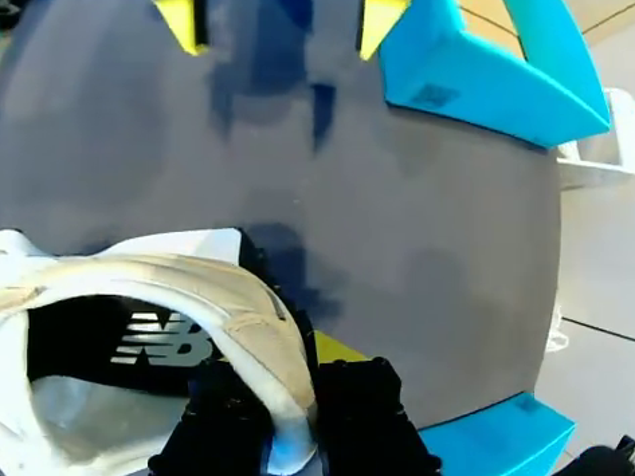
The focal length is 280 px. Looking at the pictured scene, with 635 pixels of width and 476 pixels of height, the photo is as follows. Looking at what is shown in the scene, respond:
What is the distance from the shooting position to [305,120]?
0.265 meters

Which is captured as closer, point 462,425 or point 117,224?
point 117,224

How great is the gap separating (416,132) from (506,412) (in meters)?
0.425

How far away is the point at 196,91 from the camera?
0.802 feet

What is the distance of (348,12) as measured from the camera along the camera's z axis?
26.7cm

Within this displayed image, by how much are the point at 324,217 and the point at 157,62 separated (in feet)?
0.843

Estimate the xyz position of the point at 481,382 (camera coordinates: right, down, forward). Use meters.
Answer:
(0.240, 0.209, 0.320)

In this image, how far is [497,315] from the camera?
31.6cm

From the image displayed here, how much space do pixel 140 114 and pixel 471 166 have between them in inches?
15.04

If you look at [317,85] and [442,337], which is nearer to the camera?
[317,85]

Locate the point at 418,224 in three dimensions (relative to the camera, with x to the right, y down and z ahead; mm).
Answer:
(108, -14, 289)

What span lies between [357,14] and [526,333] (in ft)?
1.667

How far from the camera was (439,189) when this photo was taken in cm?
29.2

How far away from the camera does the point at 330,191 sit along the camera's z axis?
27.2cm

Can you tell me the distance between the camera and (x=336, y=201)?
27.3 centimetres

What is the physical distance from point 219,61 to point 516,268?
449 millimetres

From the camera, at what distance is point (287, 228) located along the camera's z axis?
267 millimetres

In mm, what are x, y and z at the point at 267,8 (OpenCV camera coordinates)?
(-53, -272, 250)

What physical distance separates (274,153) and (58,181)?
0.261 meters

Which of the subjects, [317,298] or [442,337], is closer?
[317,298]

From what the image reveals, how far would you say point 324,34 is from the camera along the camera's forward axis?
0.263m
